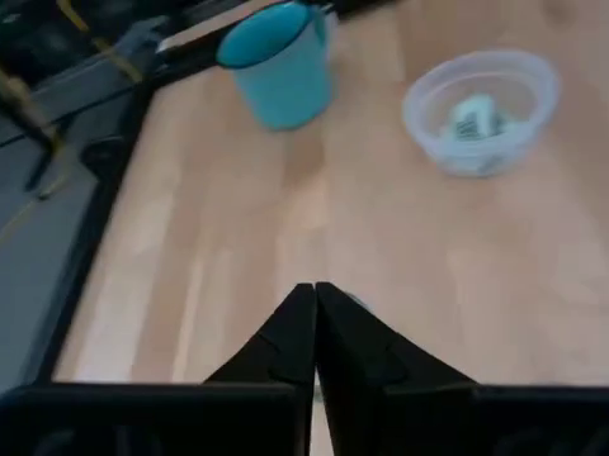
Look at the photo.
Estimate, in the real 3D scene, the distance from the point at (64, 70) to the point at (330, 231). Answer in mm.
Approx. 3717 mm
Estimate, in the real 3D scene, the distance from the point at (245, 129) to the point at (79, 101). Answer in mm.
Approx. 3038 mm
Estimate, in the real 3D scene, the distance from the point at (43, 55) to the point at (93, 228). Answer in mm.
Approx. 3486 mm
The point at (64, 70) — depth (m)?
Approx. 3.229 m
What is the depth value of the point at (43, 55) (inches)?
Approx. 123.0 in
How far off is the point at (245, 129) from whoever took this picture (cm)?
Approx. 50.8 cm
